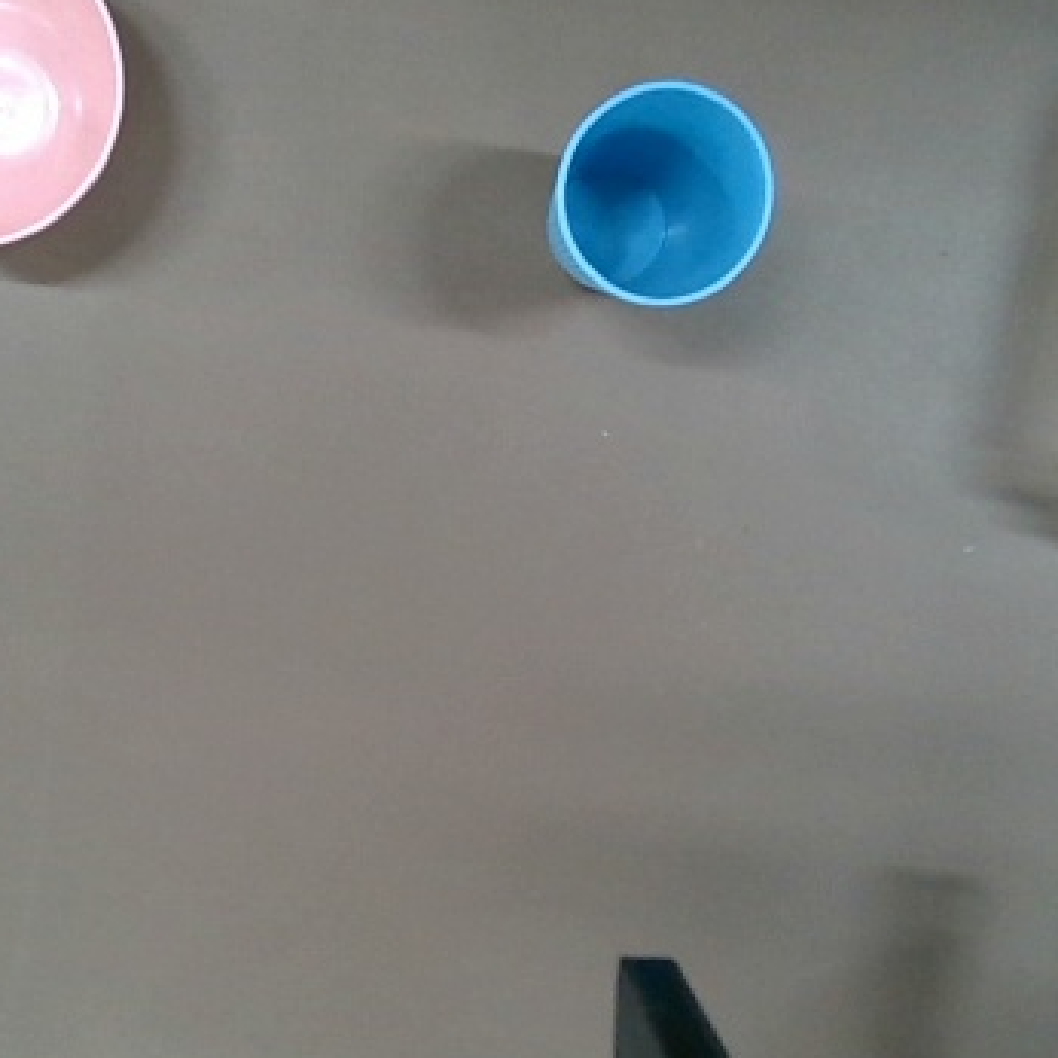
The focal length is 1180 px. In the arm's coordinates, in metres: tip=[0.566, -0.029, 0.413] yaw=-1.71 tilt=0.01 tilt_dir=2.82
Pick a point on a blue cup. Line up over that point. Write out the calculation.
Blue cup: at (669, 190)
Spot straight below the gripper: (329, 568)
Gap right in the image ≈ 0.155 m
Gap up in the image ≈ 0.172 m
Image right, in the arm's axes = (cos(yaw), sin(yaw)) = (cos(-1.71), sin(-1.71)) = (-0.139, -0.990)
Image up, in the arm's axes = (-sin(yaw), cos(yaw)) = (0.990, -0.139)
Move = gap right × image right + gap up × image up = 0.155 × (-0.139, -0.990) + 0.172 × (0.990, -0.139) = (0.149, -0.177) m
Goal = tip + move = (0.566, -0.029) + (0.149, -0.177) = (0.715, -0.206) m
Length of the move = √(0.149² + (-0.177)²) = 0.231 m
Lined up before moving (within 0.02 m)? 0.231 ≥ 0.02, so no
